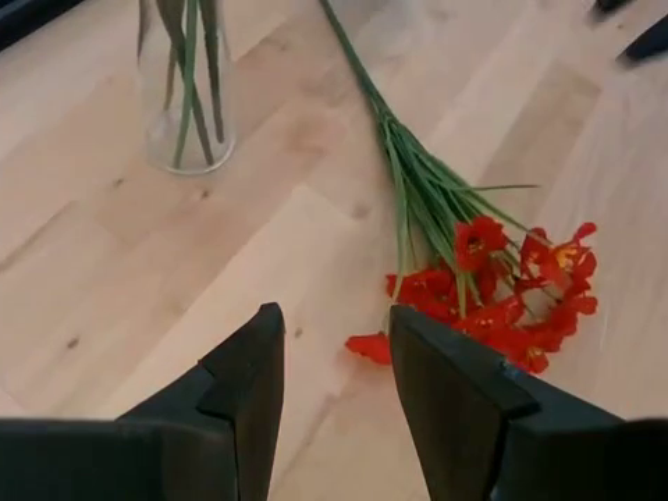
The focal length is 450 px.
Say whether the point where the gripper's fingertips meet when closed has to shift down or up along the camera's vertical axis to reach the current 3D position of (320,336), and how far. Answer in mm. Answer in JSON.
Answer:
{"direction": "down", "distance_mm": 28}

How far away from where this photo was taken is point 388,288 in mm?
277

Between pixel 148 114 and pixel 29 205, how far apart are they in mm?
86

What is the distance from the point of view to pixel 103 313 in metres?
0.23

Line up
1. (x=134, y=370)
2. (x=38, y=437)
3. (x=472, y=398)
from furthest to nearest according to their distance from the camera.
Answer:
(x=134, y=370) > (x=472, y=398) > (x=38, y=437)

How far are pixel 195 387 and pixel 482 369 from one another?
0.148 feet

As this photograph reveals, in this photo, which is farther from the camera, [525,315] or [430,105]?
[430,105]

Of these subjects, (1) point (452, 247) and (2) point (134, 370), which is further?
(1) point (452, 247)

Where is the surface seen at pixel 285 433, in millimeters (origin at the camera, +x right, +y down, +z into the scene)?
(-25, 94, 230)

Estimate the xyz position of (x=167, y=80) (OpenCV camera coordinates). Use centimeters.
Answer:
(-8.2, -8.4, 21.6)

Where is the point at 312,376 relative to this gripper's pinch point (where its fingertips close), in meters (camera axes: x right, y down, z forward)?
(-0.013, 0.048, 0.135)

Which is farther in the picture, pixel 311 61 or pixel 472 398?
pixel 311 61

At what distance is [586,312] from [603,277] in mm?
48

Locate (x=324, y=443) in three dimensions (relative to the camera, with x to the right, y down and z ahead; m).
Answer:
(-0.005, 0.100, 0.233)

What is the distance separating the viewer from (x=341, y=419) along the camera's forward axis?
240 millimetres

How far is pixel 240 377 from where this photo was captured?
69mm

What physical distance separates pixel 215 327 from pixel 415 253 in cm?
13.3

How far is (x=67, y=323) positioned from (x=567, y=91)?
0.41 meters

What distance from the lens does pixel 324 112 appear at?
0.32 meters

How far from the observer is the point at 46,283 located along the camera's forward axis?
22.9cm

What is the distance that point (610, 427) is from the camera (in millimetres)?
44

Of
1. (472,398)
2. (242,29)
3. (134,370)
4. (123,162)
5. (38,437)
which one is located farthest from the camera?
(242,29)

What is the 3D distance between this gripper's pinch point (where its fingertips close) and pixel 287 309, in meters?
0.15

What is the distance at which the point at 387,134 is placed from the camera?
0.32 m

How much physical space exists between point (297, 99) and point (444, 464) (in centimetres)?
28.4

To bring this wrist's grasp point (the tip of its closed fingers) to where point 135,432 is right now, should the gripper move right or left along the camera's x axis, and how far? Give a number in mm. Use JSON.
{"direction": "left", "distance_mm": 16}

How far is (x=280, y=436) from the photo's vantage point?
229mm
